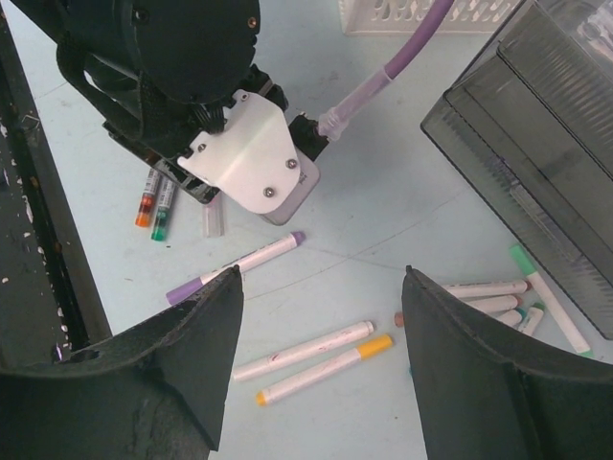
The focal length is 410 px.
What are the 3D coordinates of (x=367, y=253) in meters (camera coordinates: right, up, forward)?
(0.056, -0.022, 0.376)

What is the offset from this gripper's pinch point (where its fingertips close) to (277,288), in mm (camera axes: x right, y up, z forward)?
(-31, -34, 211)

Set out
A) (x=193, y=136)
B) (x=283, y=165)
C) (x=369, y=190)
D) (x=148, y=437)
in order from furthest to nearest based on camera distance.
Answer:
1. (x=369, y=190)
2. (x=283, y=165)
3. (x=193, y=136)
4. (x=148, y=437)

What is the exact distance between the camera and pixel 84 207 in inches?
14.08

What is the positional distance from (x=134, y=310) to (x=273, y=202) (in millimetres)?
193

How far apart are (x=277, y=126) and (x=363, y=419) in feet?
0.85

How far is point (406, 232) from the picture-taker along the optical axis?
15.16 inches

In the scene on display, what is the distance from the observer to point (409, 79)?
0.42 metres

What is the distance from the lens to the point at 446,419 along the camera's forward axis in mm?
95

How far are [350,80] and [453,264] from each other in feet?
0.68

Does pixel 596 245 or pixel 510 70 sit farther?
pixel 596 245

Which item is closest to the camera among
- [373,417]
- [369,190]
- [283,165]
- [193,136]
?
[193,136]

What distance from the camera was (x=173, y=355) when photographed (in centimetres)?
8.2

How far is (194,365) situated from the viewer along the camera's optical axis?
0.10 metres

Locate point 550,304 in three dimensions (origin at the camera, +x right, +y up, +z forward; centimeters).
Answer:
(23.1, -7.0, 37.7)

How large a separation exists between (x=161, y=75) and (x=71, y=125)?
272mm

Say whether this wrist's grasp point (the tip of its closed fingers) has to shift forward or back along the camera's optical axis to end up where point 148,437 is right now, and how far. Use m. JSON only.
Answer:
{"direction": "back", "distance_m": 0.078}

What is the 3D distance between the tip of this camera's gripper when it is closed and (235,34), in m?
0.10

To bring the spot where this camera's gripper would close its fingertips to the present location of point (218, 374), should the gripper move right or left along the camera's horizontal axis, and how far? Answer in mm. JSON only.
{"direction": "left", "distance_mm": 30}

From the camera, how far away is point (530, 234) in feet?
1.04

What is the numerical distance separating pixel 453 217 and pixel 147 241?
0.28 m

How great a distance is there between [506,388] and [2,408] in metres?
0.07

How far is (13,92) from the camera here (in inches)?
14.71

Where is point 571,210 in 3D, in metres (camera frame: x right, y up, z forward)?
(0.230, 0.017, 0.346)

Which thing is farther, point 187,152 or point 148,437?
point 187,152

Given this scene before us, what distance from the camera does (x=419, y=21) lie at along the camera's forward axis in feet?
1.36

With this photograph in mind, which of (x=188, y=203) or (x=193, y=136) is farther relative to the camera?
(x=188, y=203)
